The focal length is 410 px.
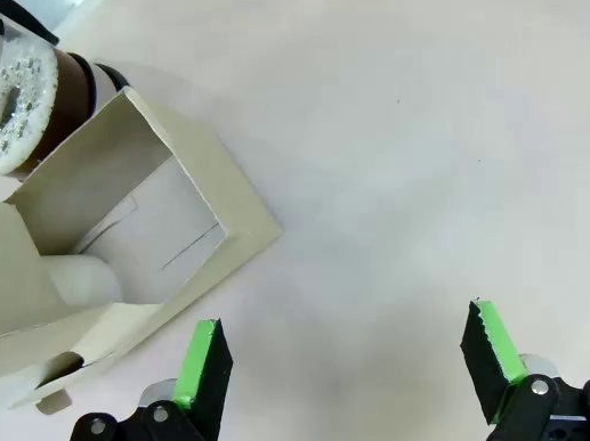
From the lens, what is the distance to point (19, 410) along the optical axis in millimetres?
291

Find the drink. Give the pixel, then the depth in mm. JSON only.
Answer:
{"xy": [66, 89], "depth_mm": 214}

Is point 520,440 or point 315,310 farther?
point 315,310

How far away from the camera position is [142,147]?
0.229 m

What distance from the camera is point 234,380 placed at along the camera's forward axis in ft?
0.822

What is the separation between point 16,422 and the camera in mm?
293

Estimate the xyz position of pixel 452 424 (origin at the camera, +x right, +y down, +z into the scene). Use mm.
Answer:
(95, 126, 220)

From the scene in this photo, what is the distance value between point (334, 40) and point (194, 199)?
136 mm

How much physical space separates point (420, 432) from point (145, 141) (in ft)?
0.786

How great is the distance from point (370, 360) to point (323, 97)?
0.532ft

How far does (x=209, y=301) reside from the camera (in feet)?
0.840

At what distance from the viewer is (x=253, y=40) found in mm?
258

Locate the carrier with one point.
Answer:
[213,186]

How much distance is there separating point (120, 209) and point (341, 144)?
0.158 meters

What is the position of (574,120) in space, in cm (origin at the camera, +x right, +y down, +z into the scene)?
(17.4, -6.3, 21.2)

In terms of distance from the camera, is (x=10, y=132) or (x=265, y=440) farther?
(x=265, y=440)

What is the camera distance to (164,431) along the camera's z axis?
0.085 meters

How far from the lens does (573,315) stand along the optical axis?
208mm

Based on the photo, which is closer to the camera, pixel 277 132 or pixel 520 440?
pixel 520 440
